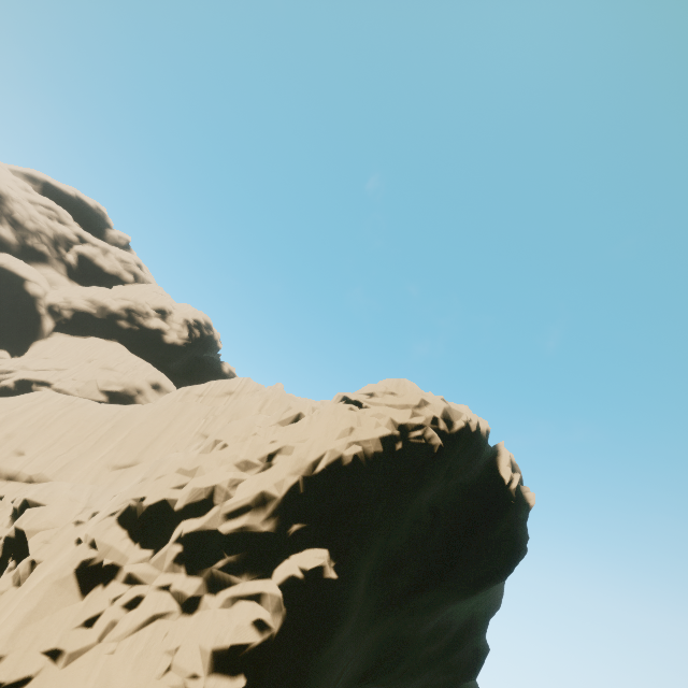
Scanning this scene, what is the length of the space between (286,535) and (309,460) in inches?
118

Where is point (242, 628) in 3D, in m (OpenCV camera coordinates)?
(-3.55, 9.93, 12.02)

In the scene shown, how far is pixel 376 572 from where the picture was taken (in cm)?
1591

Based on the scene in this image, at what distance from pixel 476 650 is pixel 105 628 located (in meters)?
20.9

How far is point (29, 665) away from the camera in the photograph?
1116cm

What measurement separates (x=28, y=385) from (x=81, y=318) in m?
24.9

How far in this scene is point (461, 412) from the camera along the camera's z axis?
20.5 m

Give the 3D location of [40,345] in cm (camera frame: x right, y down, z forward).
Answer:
(-6108, 32, 6919)

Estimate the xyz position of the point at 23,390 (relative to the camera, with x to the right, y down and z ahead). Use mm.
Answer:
(-55240, 8050, 59219)

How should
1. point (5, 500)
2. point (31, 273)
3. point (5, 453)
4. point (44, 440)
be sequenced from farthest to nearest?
point (31, 273), point (44, 440), point (5, 453), point (5, 500)

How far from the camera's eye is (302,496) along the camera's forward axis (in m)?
14.4

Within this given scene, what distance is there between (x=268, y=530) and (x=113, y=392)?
66.2m

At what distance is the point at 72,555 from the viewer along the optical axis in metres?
14.7

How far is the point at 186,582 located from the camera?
13.5 meters

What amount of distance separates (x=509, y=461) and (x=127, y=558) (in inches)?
813

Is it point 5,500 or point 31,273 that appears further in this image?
point 31,273

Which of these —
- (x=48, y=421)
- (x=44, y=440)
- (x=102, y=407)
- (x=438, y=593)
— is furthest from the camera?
(x=102, y=407)

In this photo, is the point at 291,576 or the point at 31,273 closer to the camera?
the point at 291,576

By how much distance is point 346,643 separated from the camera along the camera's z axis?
46.2ft

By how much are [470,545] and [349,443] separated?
8524 mm

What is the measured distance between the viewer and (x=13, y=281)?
7206cm

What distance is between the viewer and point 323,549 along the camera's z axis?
1341cm

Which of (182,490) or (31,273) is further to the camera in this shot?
(31,273)
